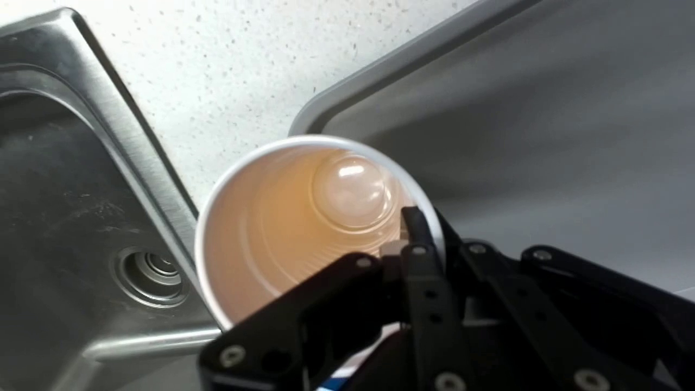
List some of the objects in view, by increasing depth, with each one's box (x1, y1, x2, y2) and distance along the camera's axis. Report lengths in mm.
1. gray plastic tray: [290, 0, 695, 299]; 264 mm
2. stainless steel sink: [0, 9, 219, 391]; 592 mm

